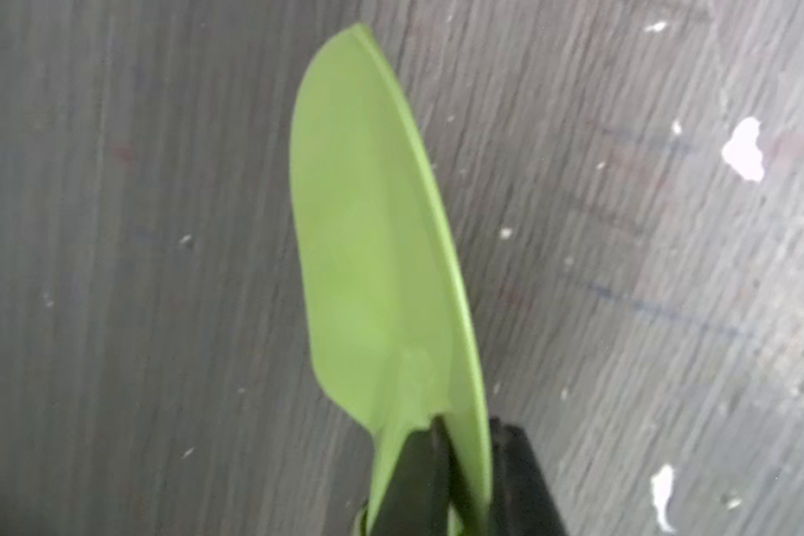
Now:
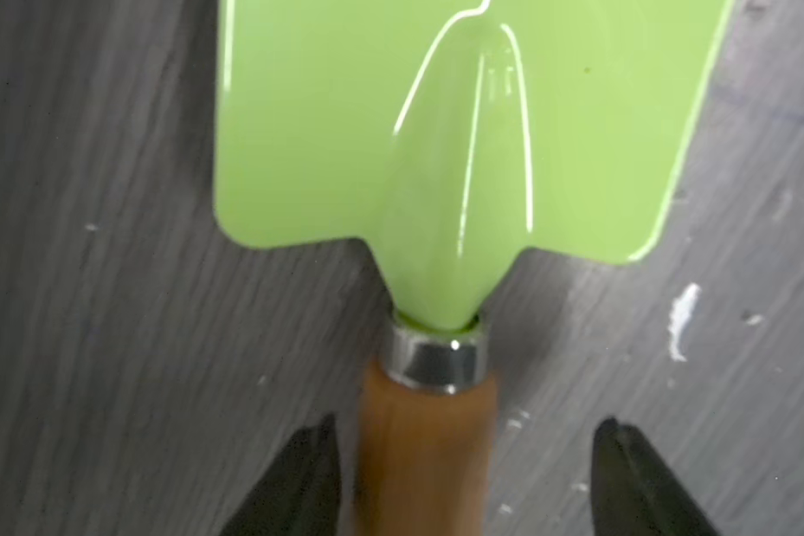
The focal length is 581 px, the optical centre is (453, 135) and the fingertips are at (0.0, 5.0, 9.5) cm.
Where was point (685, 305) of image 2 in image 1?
[662, 483]
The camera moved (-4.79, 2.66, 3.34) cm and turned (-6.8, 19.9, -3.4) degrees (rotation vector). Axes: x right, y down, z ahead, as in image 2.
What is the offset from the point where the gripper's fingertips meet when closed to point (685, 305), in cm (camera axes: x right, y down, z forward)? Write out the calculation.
Same point in image 1: (662, 483)
Lens distortion: small
Without the rotation = (662, 483) rotated by (6.8, -19.9, 3.4) degrees = (430, 385)
Shift in x = 430 - 685 = -255 px
Pixels from centre = 430 - 453 = -23 px
Depth = (focal length * move right - pixels from centre * move ahead) / shift = (581 * (-4.79) - (-23) * 3.34) / (-255) = (-2782.99 - (-76.82)) / (-255) = -2706.17 / (-255) = 10.6 cm
Right of the camera ~ 4.2 cm
Down from the camera ~ 2.9 cm
Offset = (right, down, depth) - fingertips = (4.2, 2.9, 10.6) - (0.0, 5.0, 9.5) = (4.2, -2.1, 1.1) cm
Would the fingertips close on that exact spot? no
